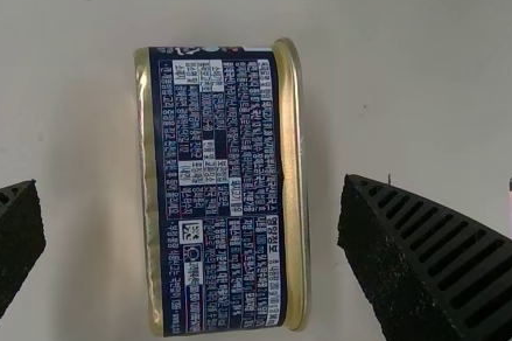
The real-world length of the can comes to approximately 89 millimeters.
The width across the can works out to 49 millimeters.
